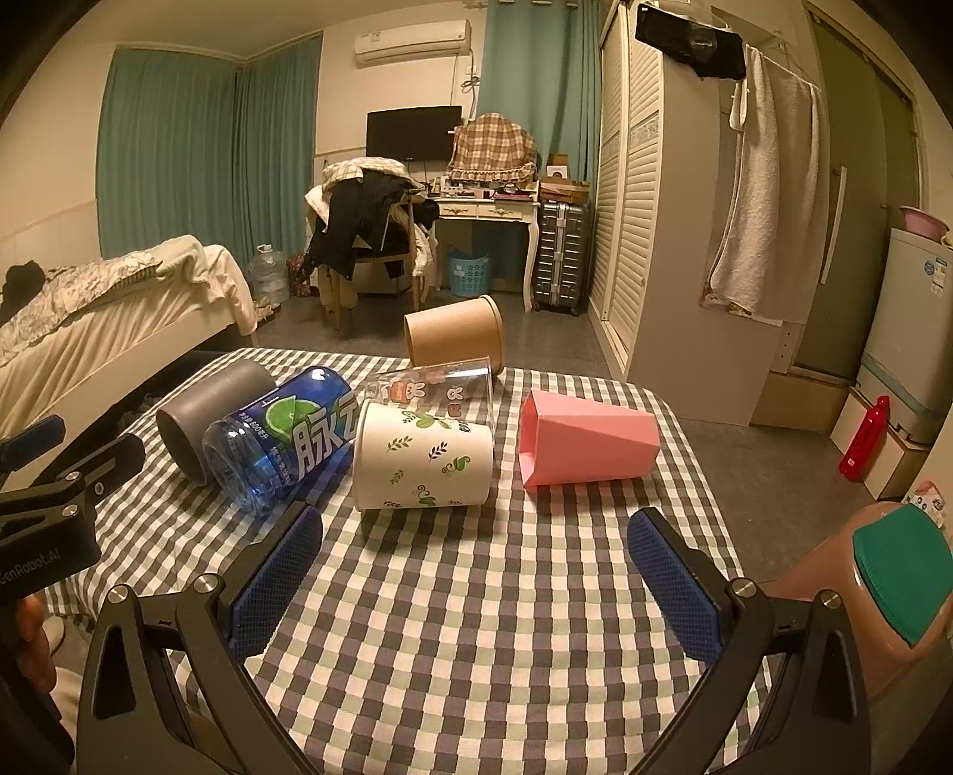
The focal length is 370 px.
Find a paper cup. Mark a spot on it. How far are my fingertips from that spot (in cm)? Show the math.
Where the fingertips would meet: pixel (479, 502), depth ≈ 12.9 cm
Paper cup: pixel (411, 461), depth ≈ 20.5 cm
Ahead = object depth − fingertip depth = 20.5 − 12.9 = 7.6 cm
Right of the fingertips ≈ -3.8 cm
Down from the fingertips ≈ -0.2 cm
Distance = √(ahead² + right² + down²) = √(7.6² + (-3.8)² + (-0.2)²) = 8.5 cm
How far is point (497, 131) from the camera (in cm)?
203.7
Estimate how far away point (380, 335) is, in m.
1.874
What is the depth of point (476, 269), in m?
2.389
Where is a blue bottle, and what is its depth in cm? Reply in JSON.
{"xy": [259, 453], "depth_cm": 19.3}
